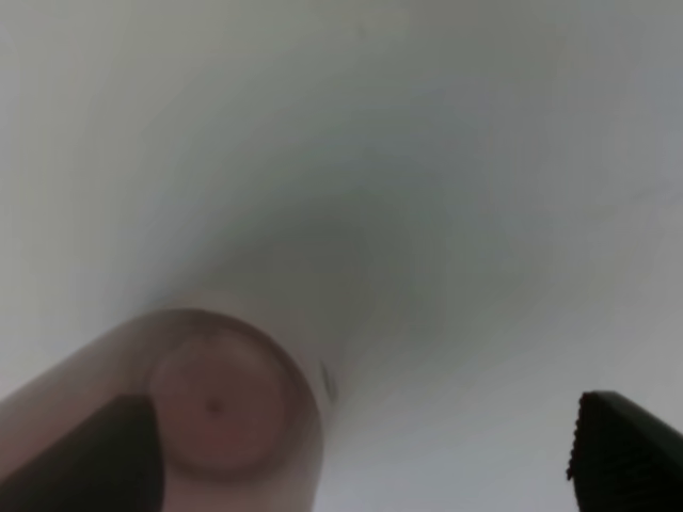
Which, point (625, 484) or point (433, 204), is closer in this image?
point (625, 484)

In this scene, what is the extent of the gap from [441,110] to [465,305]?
0.045 meters

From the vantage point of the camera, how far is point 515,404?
15.4cm

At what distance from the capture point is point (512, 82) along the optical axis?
141 mm

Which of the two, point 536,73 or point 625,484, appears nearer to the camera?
point 625,484

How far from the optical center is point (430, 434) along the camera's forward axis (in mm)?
157

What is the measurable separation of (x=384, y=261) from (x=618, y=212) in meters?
0.053

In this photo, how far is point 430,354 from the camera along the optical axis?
0.153 m

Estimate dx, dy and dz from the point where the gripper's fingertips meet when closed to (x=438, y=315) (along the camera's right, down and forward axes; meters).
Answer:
(0.018, -0.017, 0.028)

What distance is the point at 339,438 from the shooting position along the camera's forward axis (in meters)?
0.159

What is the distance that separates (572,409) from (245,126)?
3.94 inches

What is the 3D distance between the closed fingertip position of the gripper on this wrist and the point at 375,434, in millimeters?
37

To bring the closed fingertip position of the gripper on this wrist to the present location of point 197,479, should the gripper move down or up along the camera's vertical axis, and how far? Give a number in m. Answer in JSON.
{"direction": "down", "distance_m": 0.023}

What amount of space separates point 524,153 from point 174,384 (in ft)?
0.317

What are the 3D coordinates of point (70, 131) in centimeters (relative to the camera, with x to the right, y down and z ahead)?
(-6.4, -2.9, 15.0)

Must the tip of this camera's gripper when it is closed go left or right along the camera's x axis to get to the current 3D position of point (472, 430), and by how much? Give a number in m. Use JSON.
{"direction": "right", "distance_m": 0.027}

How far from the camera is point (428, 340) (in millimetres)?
153

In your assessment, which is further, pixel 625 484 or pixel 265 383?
pixel 265 383

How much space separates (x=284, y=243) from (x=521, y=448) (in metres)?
0.075

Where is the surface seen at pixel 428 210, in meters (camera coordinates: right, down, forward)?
(0.019, -0.011, 0.147)

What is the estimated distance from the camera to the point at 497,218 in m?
0.146

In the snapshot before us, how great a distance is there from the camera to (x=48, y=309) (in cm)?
15.8

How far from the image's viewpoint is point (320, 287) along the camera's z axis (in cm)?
15.2

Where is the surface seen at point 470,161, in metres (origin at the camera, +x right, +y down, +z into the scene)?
(0.027, -0.022, 0.145)
